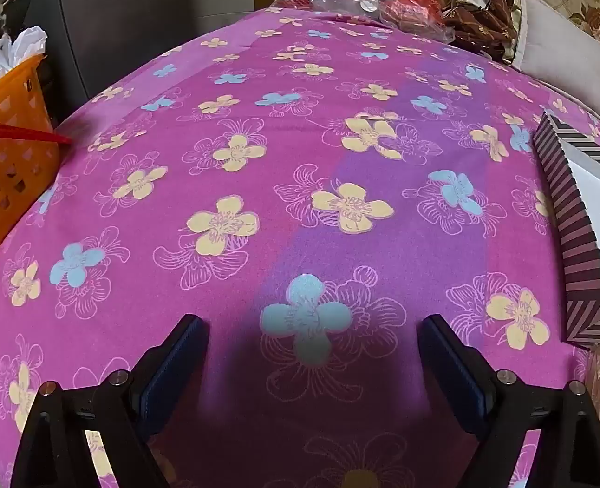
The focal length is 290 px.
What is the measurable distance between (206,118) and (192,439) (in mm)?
237

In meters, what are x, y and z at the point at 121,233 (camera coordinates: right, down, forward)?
(-0.112, -0.006, 0.153)

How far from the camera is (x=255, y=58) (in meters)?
0.326

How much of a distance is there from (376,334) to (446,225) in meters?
0.079

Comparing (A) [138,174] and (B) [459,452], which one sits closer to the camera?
(B) [459,452]

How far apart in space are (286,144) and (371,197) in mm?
75

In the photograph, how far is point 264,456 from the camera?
8.7cm

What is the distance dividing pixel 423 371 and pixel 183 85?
0.362 m

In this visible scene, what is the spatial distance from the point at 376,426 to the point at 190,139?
0.228 meters

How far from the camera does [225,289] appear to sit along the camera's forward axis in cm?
13.1

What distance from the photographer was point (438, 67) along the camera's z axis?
326 millimetres

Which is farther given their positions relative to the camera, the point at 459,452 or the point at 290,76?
the point at 290,76

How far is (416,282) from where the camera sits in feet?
0.424

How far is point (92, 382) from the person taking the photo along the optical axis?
100 millimetres

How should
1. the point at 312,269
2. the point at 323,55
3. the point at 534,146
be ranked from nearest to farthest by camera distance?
the point at 312,269, the point at 534,146, the point at 323,55

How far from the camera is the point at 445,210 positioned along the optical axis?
15.6cm

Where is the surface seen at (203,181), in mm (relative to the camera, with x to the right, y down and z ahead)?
(-63, -40, 176)

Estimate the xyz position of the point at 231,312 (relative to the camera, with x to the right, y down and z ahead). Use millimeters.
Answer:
(-31, 31, 124)

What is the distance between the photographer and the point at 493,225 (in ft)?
0.487

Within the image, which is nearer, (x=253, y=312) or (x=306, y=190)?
(x=253, y=312)

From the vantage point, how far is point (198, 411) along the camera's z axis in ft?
0.318

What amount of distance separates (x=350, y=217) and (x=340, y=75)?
0.707 feet

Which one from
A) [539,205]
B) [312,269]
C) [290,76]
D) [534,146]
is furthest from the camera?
[290,76]
